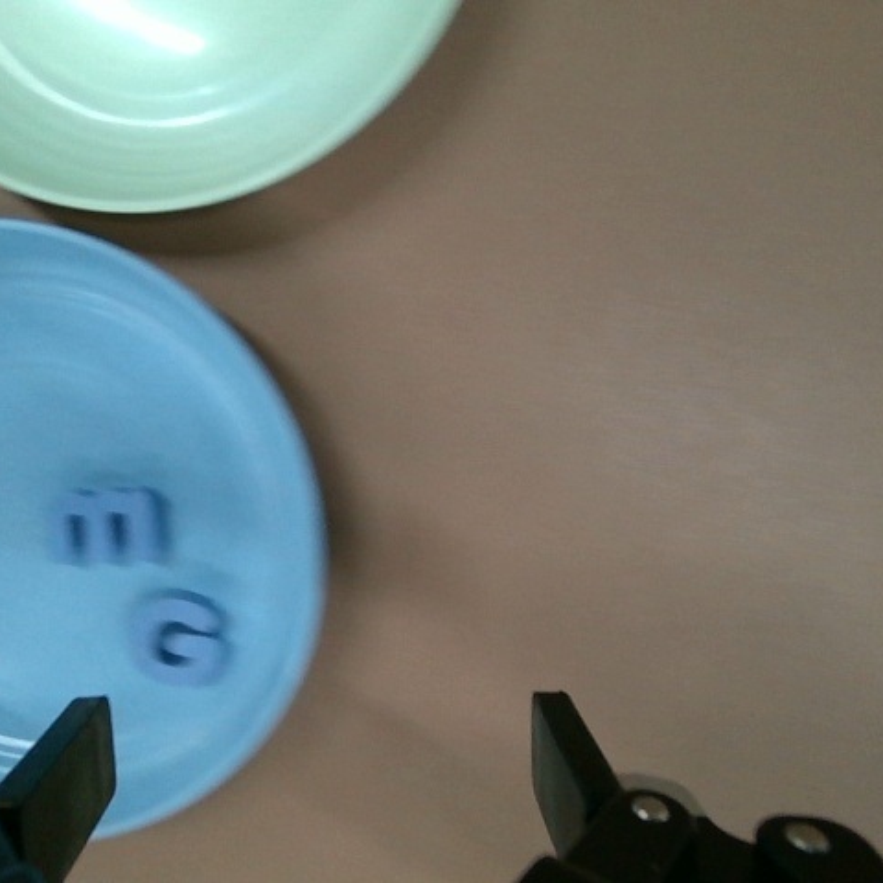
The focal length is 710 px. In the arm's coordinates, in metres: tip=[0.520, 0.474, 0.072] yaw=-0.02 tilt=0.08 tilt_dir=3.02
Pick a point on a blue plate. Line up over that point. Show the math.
Blue plate: at (48, 501)
Spot straight below the gripper: (353, 596)
Error right in the image ~ -0.104 m
Error up in the image ~ 0.033 m
Image right, in the arm's axes = (cos(yaw), sin(yaw)) = (cos(-0.02), sin(-0.02)) = (1.000, -0.020)
Image up, in the arm's axes = (-sin(yaw), cos(yaw)) = (0.020, 1.000)
Move = error right * image right + error up * image up = -0.104 * (1.000, -0.020) + 0.033 * (0.020, 1.000) = (-0.103, 0.035) m
Goal = tip + move = (0.520, 0.474) + (-0.103, 0.035) = (0.417, 0.509) m
Distance to move = sqrt((-0.103)**2 + 0.035**2) = 0.109 m
Lined up before the move (within 0.02 m)? 0.109 >= 0.02, so no
